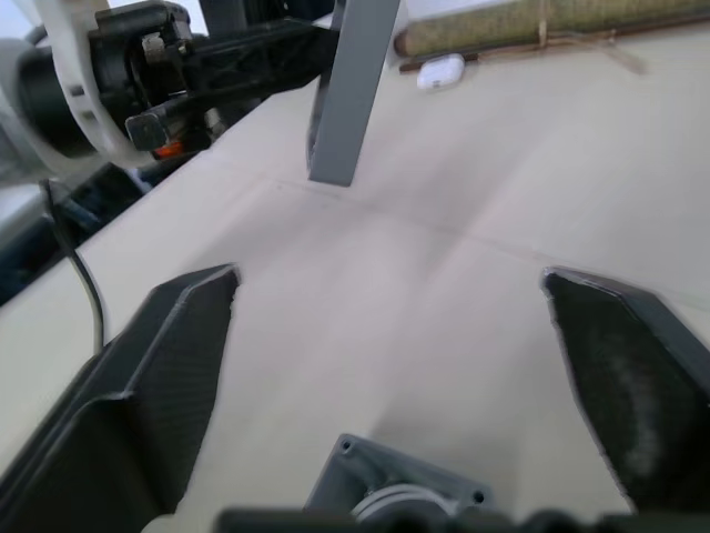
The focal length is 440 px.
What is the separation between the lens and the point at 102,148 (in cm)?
19.5

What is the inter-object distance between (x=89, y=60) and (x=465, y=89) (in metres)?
0.41

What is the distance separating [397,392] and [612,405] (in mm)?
189

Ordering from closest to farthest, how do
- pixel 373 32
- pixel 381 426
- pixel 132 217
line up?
pixel 373 32, pixel 381 426, pixel 132 217

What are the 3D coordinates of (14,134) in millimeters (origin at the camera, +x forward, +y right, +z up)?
(193, -155, 59)

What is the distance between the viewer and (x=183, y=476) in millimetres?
72

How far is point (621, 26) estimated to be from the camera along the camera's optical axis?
0.40m

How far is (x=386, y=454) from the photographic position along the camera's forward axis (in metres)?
0.21

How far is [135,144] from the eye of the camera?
0.18 meters

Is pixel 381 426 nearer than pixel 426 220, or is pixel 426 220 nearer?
pixel 381 426

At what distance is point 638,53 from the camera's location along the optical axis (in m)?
0.39

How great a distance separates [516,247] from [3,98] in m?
0.29

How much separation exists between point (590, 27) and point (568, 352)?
44.5 centimetres

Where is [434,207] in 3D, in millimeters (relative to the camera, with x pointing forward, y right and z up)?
(368, 65, 49)

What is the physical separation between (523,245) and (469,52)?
322mm

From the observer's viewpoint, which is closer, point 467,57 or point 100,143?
point 100,143

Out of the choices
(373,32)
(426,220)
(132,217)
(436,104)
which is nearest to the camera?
(373,32)

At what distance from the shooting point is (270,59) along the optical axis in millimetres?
180

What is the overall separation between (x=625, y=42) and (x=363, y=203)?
0.29m

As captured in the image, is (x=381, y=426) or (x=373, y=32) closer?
(x=373, y=32)

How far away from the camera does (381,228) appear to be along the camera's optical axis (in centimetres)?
38.1

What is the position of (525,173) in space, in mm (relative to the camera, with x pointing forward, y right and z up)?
(346, 134, 73)

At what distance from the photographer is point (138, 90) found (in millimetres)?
185
